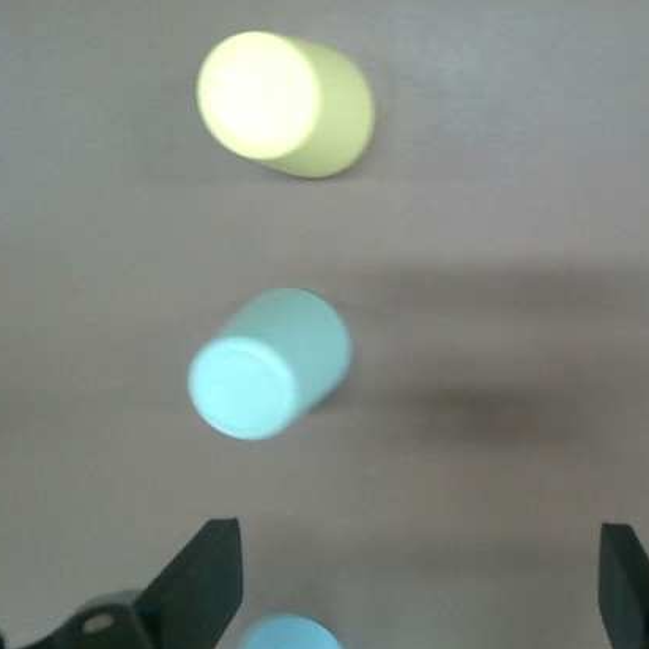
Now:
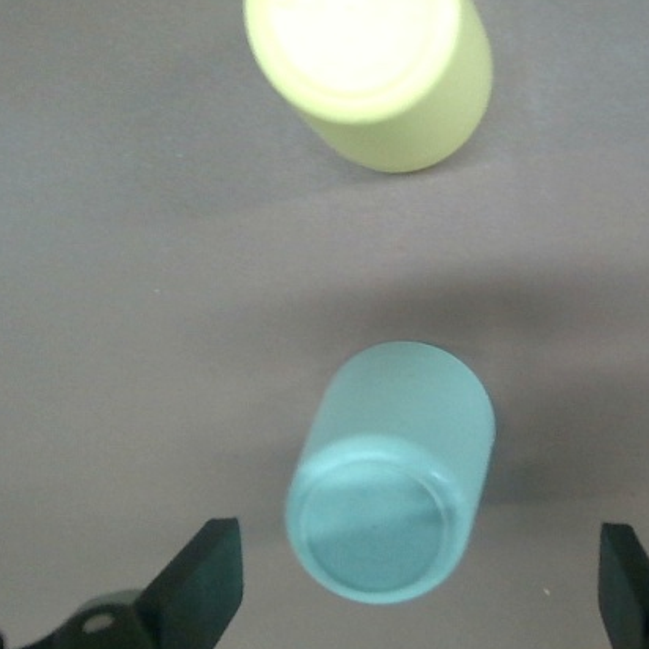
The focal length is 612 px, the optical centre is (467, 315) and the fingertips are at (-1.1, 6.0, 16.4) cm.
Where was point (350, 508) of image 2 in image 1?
[225, 375]
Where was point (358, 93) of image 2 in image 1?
[258, 143]
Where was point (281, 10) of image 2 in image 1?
[217, 92]
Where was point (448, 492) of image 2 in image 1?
[287, 379]
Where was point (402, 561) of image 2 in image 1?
[252, 412]
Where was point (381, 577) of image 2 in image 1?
[240, 420]
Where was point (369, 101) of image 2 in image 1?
[265, 148]
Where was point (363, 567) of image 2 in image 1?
[230, 412]
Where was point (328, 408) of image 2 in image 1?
[231, 321]
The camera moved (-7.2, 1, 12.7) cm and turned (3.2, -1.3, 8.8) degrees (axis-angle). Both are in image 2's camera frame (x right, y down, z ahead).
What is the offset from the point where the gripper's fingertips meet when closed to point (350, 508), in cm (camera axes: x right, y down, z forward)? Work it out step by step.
Match in image 1: (225, 375)
Lens distortion: small
Corrected for the turn = (225, 375) rotated by (-3.2, 1.3, -8.8) degrees = (253, 444)
Shift in x = 253 - 350 = -97 px
Pixels from centre = 253 - 467 = -214 px
Depth = (focal length · move right - pixels from centre · move ahead) / shift = (612 · (-7.2) - (-214) · 12.7) / (-97) = (-4406.4 - (-2717.8)) / (-97) = -1688.6 / (-97) = 17.4 cm
Right of the camera = (x - centre x) · depth / focal length = (350 - 467) · 17.4 / 612 = -3.3 cm
Down from the camera = (y - centre y) · depth / focal length = (508 - 315) · 17.4 / 612 = 5.5 cm
Offset = (right, down, depth) - fingertips = (-3.3, 5.5, 17.4) - (-1.1, 6.0, 16.4) = (-2.2, -0.5, 1.0) cm
Between the fingers? maybe
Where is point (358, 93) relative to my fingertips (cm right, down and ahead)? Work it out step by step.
Match in image 1: (258, 143)
Lens distortion: small
Corrected for the turn = (258, 143) rotated by (-3.2, 1.3, -8.8) degrees = (255, 212)
Shift in y = 212 - 93 = 119 px
Pixels from centre = 212 - 315 = -103 px
Depth = (focal length · move down - pixels from centre · move ahead) / shift = (612 · 1 - (-103) · 12.7) / 119 = (612 - (-1308.1)) / 119 = 1920.1 / 119 = 16.1 cm
Right of the camera = (x - centre x) · depth / focal length = (358 - 467) · 16.1 / 612 = -2.9 cm
Down from the camera = (y - centre y) · depth / focal length = (93 - 315) · 16.1 / 612 = -5.8 cm
Offset = (right, down, depth) - fingertips = (-2.9, -5.8, 16.1) - (-1.1, 6.0, 16.4) = (-1.8, -11.8, -0.3) cm
Between the fingers? no
